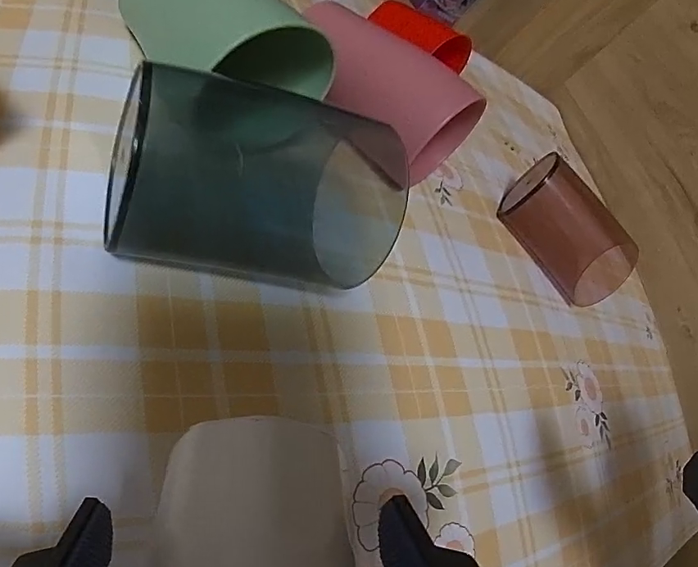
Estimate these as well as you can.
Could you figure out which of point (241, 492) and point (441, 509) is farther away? Point (441, 509).
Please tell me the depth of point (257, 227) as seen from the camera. 15.2 centimetres.
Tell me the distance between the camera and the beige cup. 9.1 centimetres.
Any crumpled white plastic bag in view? No.
